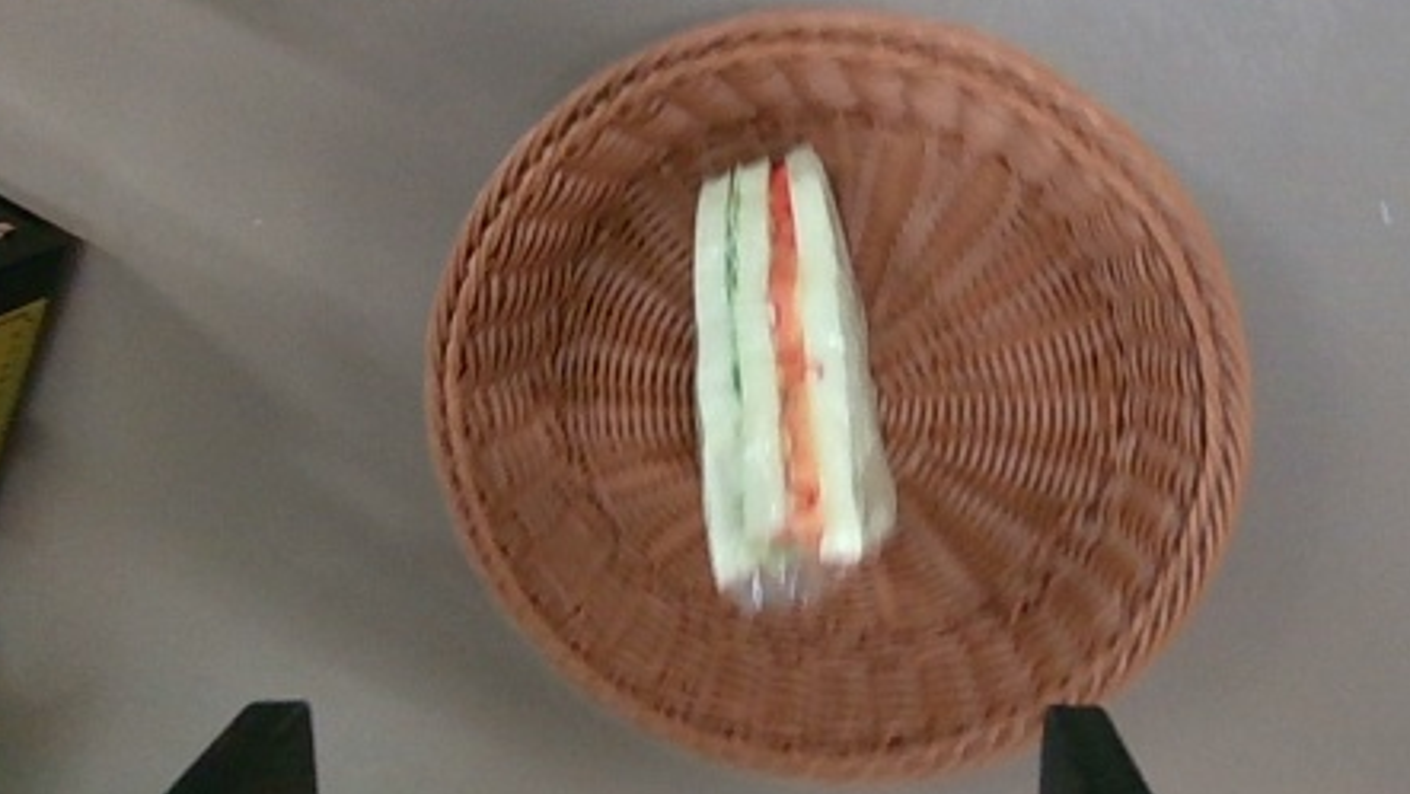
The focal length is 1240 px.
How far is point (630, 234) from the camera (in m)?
0.470
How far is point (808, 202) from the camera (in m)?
0.419
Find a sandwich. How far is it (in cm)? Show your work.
Pixel: (795, 486)
Opposite edges: (695, 392), (865, 364)
Apparent size = sqrt((865 - 695)^2 + (392 - 364)^2) = 172 px
Physical size: about 5.6 cm
Distance from the camera = focal length * physical size / apparent size = 1240 * 5.6 / 172 = 40.4 cm
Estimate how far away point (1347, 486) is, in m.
0.480
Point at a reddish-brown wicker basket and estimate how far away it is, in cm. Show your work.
Pixel: (1060, 355)
Opposite edges: (429, 395), (1248, 395)
Apparent size = 1248 - 429 = 819 px
Physical size: about 29.0 cm
Distance from the camera = focal length * physical size / apparent size = 1240 * 29.0 / 819 = 43.9 cm
